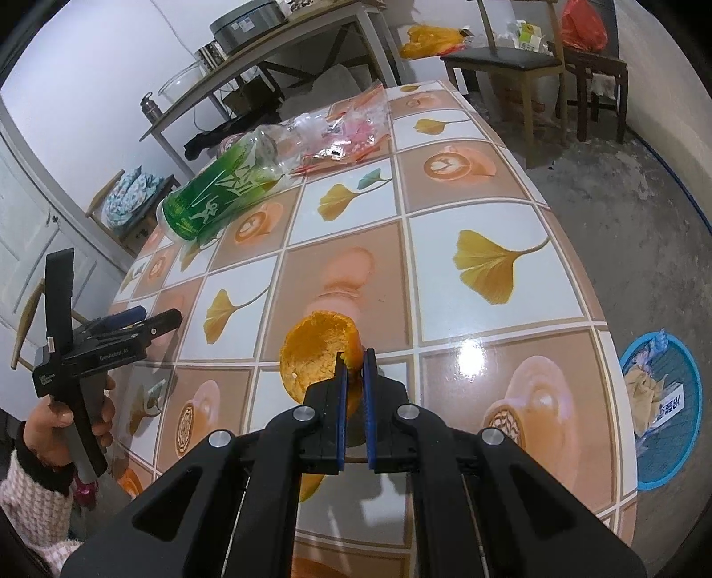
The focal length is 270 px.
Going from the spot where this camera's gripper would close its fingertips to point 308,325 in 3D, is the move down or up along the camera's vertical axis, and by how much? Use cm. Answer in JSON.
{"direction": "up", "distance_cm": 2.2}

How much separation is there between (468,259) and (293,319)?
0.113 meters

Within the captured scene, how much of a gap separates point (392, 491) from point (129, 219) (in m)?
1.684

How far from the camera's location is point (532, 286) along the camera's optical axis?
0.121 metres

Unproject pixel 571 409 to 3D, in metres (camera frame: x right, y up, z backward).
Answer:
(0.096, -0.051, -0.084)

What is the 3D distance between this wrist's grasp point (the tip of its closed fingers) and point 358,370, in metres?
0.019

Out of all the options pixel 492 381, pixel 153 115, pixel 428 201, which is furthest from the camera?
pixel 153 115

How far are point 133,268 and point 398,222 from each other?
46.4cm

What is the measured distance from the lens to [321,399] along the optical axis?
0.277 feet

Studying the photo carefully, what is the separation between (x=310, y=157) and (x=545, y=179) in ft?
2.971

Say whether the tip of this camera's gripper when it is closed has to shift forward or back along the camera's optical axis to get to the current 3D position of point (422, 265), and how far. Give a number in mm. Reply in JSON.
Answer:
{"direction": "forward", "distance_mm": 26}

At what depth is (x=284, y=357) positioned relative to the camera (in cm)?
12.3

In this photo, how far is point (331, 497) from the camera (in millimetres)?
102

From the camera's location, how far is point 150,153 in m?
1.231

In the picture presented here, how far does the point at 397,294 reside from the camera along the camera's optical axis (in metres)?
0.151

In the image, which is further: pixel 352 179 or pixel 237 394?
pixel 352 179

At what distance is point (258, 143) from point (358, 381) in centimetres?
25.9

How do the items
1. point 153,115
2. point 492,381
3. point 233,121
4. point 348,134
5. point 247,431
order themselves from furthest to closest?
1. point 233,121
2. point 153,115
3. point 348,134
4. point 247,431
5. point 492,381

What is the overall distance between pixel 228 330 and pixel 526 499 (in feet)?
0.668

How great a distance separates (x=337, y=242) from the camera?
7.71 inches

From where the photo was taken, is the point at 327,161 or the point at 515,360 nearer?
the point at 515,360

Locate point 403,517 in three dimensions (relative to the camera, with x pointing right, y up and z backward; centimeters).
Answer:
(2.2, -9.6, -8.7)

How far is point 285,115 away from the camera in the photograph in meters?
1.101

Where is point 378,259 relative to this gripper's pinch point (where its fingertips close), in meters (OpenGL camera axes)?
(0.016, 0.058, -0.042)

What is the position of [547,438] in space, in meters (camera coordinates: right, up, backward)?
(0.082, -0.061, -0.082)

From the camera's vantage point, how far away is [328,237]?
20.3 cm

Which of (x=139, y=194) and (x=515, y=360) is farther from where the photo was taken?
(x=139, y=194)
